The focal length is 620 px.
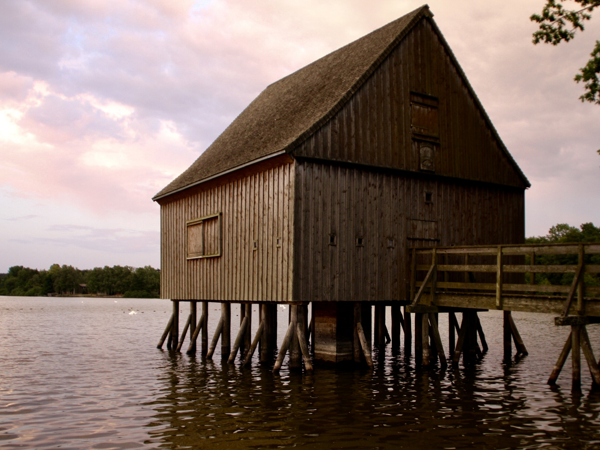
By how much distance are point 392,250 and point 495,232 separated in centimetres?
452

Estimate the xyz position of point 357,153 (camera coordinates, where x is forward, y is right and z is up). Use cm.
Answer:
(1689, 158, 197)

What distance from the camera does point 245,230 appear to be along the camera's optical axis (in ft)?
60.2

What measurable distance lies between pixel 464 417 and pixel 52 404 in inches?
336

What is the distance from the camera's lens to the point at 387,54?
17.6m

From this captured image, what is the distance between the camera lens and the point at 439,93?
1884cm

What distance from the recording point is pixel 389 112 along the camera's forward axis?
694 inches

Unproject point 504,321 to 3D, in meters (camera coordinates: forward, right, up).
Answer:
(21.01, 7.07, -3.32)

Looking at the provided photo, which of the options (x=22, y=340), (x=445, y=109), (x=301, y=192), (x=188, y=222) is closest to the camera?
(x=301, y=192)

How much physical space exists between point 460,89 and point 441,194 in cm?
353

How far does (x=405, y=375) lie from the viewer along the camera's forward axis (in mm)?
16582

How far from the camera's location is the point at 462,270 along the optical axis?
626 inches

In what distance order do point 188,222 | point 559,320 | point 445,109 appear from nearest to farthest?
point 559,320
point 445,109
point 188,222

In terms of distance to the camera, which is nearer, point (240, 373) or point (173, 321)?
point (240, 373)

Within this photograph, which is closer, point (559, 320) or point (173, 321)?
point (559, 320)

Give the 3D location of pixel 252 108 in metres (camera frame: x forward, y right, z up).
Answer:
(25.87, -2.00, 4.88)

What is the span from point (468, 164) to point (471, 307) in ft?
17.7

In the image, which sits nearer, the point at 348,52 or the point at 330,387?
the point at 330,387

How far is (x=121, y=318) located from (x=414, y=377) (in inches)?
1823

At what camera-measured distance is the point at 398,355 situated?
2192cm

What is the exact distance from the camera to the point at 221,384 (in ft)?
50.5

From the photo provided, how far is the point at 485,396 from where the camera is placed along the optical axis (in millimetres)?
13306

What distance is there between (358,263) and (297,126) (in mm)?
4178
